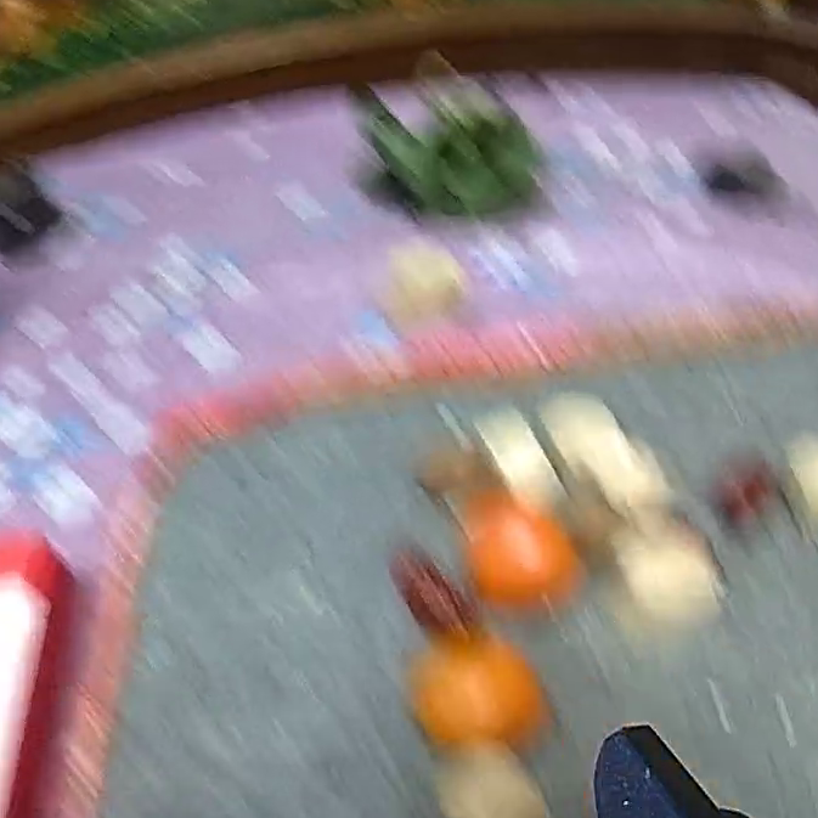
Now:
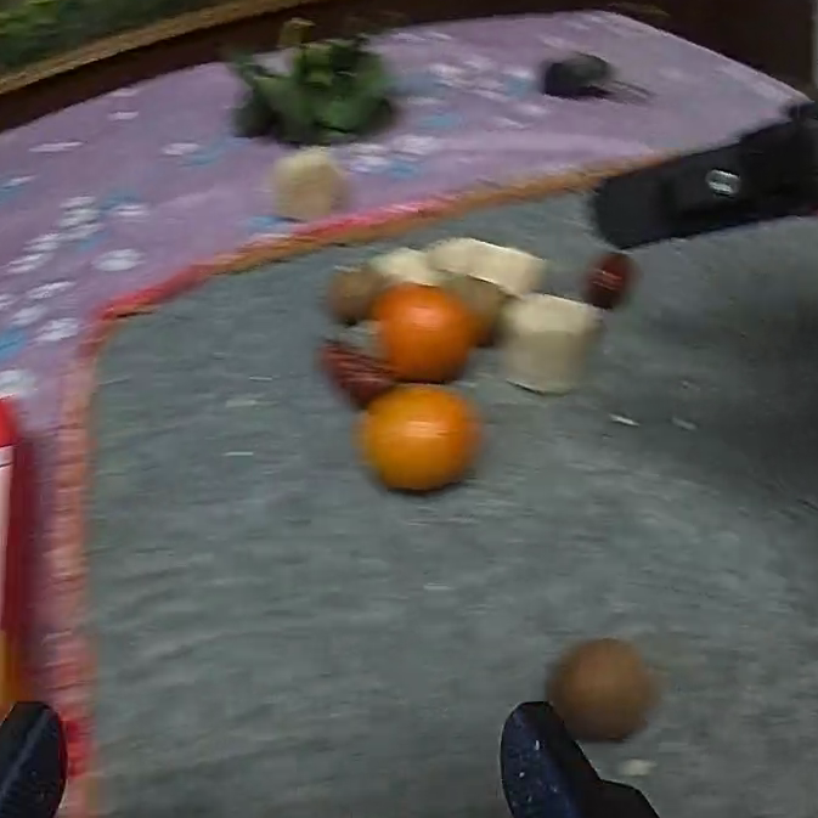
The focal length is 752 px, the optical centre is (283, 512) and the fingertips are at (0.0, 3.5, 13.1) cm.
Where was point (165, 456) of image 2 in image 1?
[209, 652]
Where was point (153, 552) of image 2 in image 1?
[178, 773]
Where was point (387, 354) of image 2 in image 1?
[468, 583]
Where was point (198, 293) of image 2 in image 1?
[282, 425]
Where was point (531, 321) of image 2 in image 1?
[642, 558]
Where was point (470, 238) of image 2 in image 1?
[595, 405]
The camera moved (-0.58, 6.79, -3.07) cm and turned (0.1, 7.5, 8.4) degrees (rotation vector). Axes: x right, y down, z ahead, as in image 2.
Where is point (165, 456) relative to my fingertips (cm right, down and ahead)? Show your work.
Match in image 1: (209, 652)
Lens distortion: small
With the camera's turn undone = (209, 652) rotated by (-0.1, -7.5, -8.4) degrees = (130, 673)
Shift in y = 673 - 456 = 217 px
Pixels from centre = 673 - 512 = 161 px
Depth = (focal length * move down - pixels from centre * move ahead) / shift = (752 * 6.79 - 161 * (-3.07)) / 217 = (5106.08 - (-494.27)) / 217 = 5600.35 / 217 = 25.8 cm
Right of the camera = (x - centre x) * depth / focal length = (165 - 283) * 25.8 / 752 = -4.0 cm
Down from the camera = (y - centre y) * depth / focal length = (456 - 512) * 25.8 / 752 = -1.9 cm
From the fingertips = (right, down, depth) - fingertips = (-4.0, -1.9, 25.8) - (0.0, 3.5, 13.1) = (-4.0, -5.4, 12.7) cm
Would closing now pinch that exact spot? no
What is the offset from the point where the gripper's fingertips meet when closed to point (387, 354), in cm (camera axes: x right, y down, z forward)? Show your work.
Match in image 1: (468, 583)
Lens distortion: small
With the camera's turn undone = (468, 583) rotated by (-0.1, -7.5, -8.4) degrees = (375, 563)
Shift in y = 563 - 354 = 209 px
Pixels from centre = 563 - 512 = 51 px
Depth = (focal length * move down - pixels from centre * move ahead) / shift = (752 * 6.79 - 51 * (-3.07)) / 209 = (5106.08 - (-156.57)) / 209 = 5262.65 / 209 = 25.2 cm
Right of the camera ~ 3.6 cm
Down from the camera ~ -5.4 cm
From the fingertips = (right, down, depth) - fingertips = (3.6, -5.4, 25.2) - (0.0, 3.5, 13.1) = (3.6, -8.9, 12.1) cm
Would closing now pinch that exact spot? no
